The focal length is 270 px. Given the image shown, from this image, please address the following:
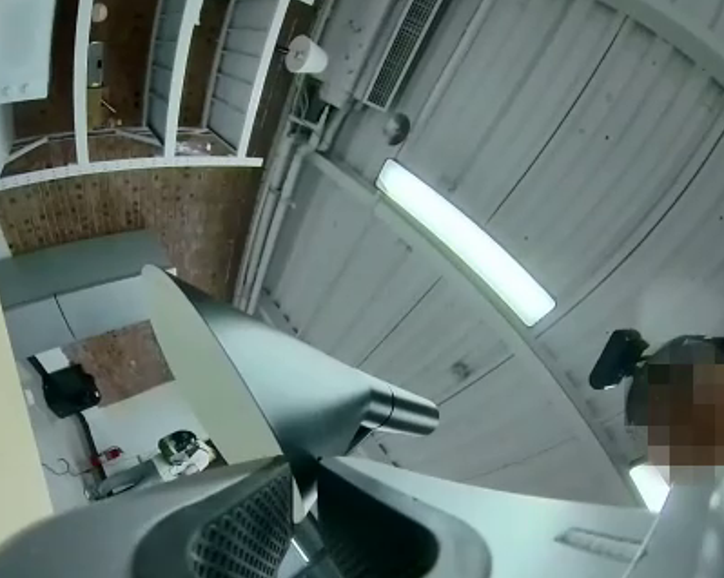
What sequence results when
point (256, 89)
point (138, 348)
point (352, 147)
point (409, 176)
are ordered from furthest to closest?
1. point (138, 348)
2. point (352, 147)
3. point (409, 176)
4. point (256, 89)

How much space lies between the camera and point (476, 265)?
4.745 feet

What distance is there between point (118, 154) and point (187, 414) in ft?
12.344

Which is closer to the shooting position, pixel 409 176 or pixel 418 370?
pixel 409 176

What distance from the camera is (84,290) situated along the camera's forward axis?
1.163 meters

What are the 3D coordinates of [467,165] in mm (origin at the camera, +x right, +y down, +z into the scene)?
(697, -799, 1746)

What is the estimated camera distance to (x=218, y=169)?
204.2 centimetres

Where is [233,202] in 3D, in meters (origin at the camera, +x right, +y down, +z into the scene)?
(-1.188, -0.866, 2.384)

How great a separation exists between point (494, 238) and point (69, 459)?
421.4 cm

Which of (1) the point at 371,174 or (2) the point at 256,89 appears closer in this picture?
(2) the point at 256,89

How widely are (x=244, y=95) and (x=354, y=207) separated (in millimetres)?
1265

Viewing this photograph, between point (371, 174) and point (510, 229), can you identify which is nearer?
point (510, 229)

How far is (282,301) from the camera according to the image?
131.44 inches

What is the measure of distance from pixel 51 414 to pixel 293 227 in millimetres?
3446

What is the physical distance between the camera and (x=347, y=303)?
264.2 cm

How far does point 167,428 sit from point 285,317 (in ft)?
8.449

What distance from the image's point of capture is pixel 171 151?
1096 mm

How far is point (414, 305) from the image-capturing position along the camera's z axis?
219.4 cm

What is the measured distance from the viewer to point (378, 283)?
237.3 centimetres

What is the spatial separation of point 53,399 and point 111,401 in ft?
4.641

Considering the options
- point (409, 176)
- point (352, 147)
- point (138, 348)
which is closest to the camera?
point (409, 176)

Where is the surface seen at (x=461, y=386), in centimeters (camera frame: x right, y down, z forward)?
(79.3, 73.3, 204.4)

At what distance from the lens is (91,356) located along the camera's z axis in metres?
2.083
